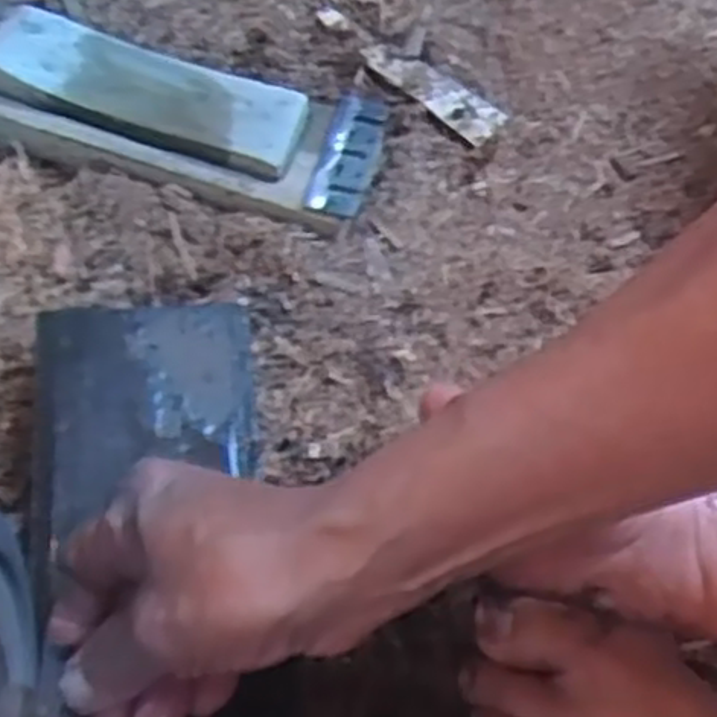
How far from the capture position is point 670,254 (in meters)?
0.33

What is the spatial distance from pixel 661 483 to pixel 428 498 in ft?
0.24

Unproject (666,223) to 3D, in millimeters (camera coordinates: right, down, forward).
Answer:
(175, -77, 607)

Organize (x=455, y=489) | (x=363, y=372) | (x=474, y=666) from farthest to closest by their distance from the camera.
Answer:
(x=363, y=372)
(x=474, y=666)
(x=455, y=489)

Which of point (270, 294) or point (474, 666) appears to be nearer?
point (474, 666)

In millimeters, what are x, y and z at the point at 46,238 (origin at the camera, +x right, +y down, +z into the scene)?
(-166, -64, 577)

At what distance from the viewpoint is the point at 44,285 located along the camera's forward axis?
56.3cm

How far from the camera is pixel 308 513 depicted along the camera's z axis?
35.0 cm

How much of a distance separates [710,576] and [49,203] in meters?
0.39

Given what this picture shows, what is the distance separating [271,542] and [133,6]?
44.9 cm

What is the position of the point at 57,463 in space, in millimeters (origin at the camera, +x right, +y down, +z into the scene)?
(-129, 45, 467)

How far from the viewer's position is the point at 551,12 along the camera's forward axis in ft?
2.27

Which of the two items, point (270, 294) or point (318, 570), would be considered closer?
point (318, 570)

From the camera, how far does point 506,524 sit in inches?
13.64

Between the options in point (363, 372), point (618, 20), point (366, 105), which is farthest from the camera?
point (618, 20)

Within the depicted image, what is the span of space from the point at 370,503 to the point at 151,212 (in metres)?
0.28

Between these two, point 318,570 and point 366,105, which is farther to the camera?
point 366,105

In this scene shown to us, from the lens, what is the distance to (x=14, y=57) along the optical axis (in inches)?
22.97

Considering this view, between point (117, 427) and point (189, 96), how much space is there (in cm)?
20.3

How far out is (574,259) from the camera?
586mm

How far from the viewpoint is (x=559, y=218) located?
604mm

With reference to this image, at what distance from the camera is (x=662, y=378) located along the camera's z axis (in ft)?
1.05

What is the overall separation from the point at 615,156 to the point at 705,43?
122 mm
